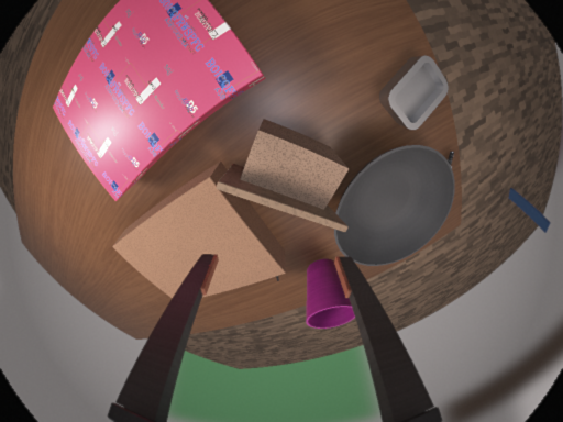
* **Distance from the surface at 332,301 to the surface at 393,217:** 6.1 inches
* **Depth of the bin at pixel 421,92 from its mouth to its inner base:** 0.6 inches
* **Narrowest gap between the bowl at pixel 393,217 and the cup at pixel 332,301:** 1.6 inches
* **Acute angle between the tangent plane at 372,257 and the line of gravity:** 28 deg
